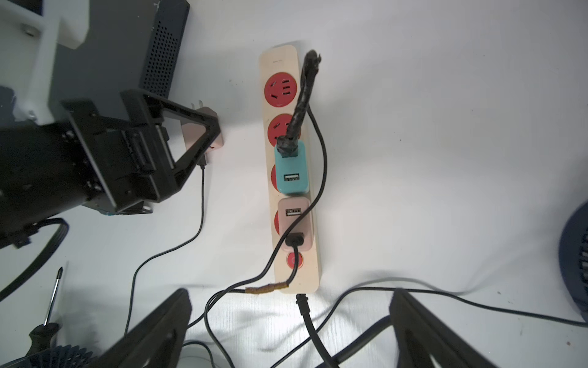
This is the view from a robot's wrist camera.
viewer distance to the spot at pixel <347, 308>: 22 cm
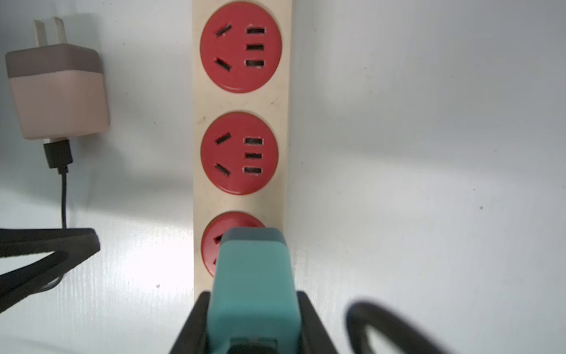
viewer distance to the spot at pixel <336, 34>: 14 cm
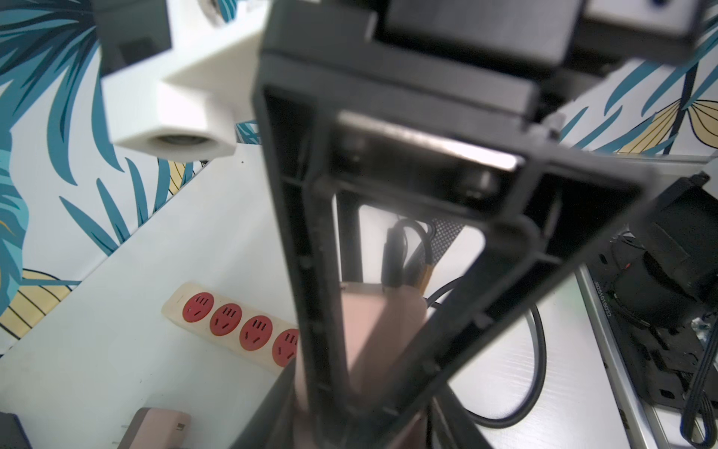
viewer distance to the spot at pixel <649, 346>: 25 cm
